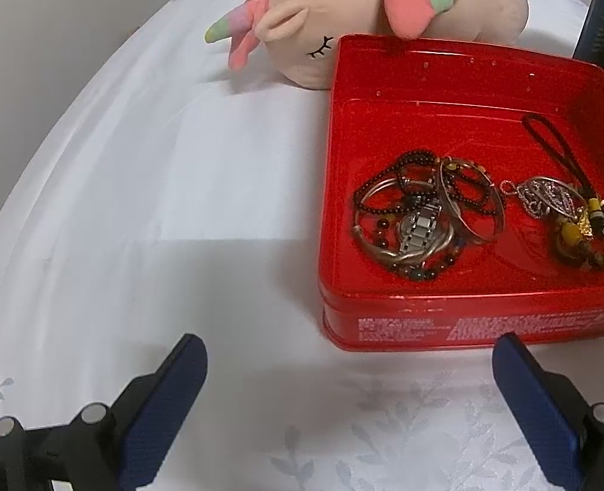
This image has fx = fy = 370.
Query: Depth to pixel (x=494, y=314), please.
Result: 14 cm
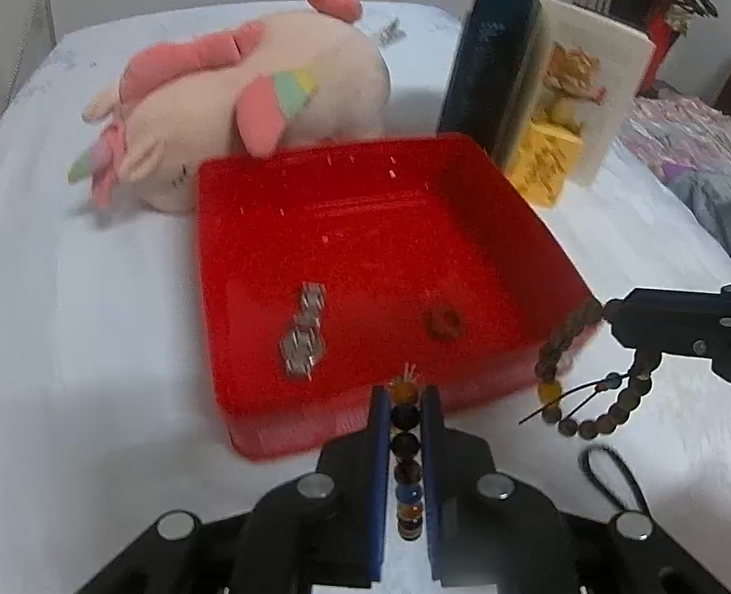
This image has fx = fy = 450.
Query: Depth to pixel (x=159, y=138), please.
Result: 31 cm
